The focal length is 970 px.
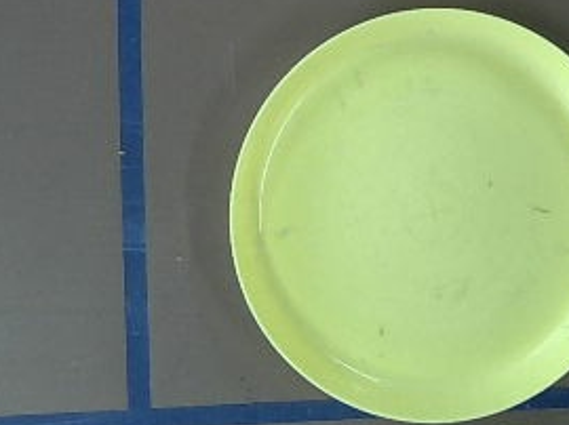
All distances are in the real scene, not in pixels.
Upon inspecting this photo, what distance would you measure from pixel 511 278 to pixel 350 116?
10.6 centimetres

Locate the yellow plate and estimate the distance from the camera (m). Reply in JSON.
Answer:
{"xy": [435, 211], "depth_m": 0.444}

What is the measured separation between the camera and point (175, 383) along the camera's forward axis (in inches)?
17.84

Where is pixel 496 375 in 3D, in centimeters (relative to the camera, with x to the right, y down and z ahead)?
(9.8, 7.6, 44.9)

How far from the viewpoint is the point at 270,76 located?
43.9 centimetres

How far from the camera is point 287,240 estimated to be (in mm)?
443

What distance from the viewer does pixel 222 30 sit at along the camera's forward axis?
0.437m

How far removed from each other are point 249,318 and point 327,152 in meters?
0.083

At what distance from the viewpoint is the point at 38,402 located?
45.3cm

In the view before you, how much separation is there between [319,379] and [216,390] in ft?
0.159

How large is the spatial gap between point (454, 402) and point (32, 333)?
0.191m

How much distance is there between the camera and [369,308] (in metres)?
0.447

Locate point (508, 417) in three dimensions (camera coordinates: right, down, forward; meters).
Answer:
(0.106, 0.097, 0.457)

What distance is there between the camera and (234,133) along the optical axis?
1.450 ft

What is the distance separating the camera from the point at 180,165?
44.3 centimetres
